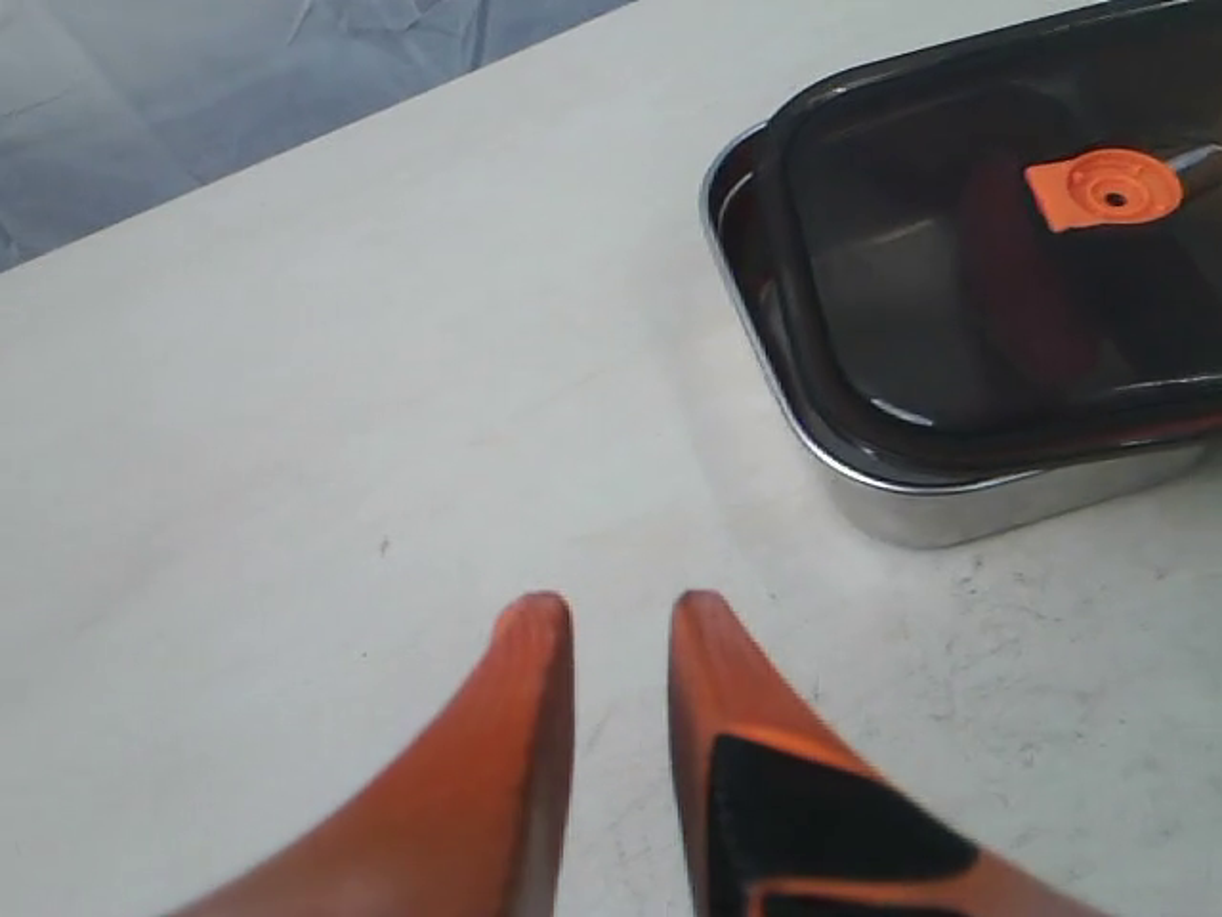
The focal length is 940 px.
Operator: Exceeds 4 cm in width: the red sausage? Return a boolean.
Robot: False
Operator: What's the camera's distance to the red sausage in centimetres?
Robot: 25.2 cm
